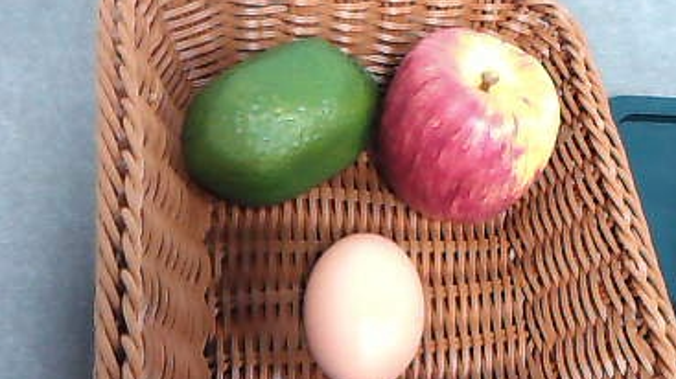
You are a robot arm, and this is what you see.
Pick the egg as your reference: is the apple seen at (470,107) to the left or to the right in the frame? Right
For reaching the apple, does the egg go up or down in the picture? Up
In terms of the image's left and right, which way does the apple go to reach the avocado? Left
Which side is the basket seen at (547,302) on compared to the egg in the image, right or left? Right
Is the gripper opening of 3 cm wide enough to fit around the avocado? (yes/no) No
